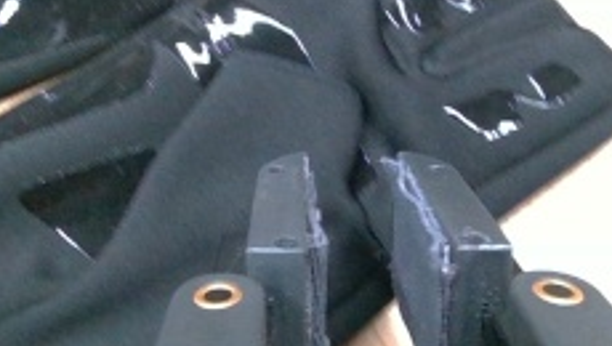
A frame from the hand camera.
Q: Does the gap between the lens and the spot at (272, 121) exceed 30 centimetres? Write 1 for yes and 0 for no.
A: 0
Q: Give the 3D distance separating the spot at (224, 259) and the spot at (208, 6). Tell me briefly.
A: Roughly 7.7 centimetres.
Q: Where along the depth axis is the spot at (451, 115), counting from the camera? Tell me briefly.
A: I'd say 14.0 centimetres.
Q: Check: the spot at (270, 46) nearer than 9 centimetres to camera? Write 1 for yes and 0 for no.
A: 0
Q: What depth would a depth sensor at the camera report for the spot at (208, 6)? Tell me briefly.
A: It's roughly 16.1 centimetres from the lens.
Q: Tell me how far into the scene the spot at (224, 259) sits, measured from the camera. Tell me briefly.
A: That's 12.2 centimetres.
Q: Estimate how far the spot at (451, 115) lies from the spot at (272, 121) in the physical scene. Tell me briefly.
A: ~4.3 centimetres
